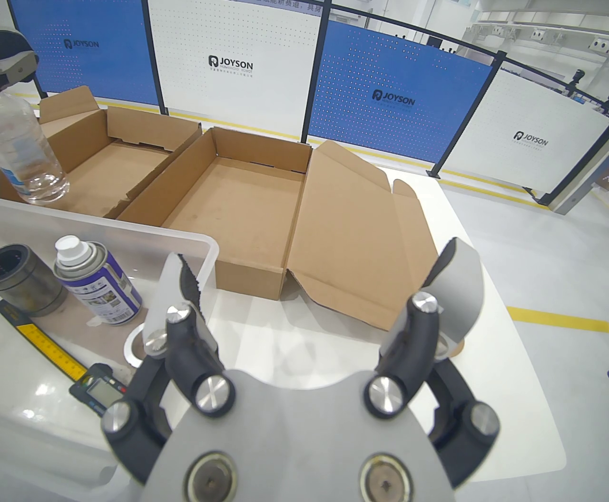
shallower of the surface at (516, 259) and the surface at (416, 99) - the surface at (516, 259)
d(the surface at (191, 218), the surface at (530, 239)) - 2.54 m
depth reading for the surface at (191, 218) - 0.37 m
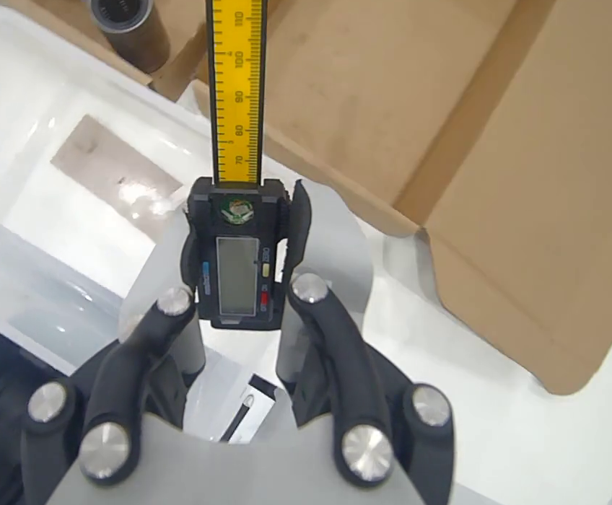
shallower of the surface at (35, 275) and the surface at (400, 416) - the surface at (400, 416)
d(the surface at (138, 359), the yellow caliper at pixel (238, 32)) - 0.09 m
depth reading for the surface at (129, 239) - 0.30 m
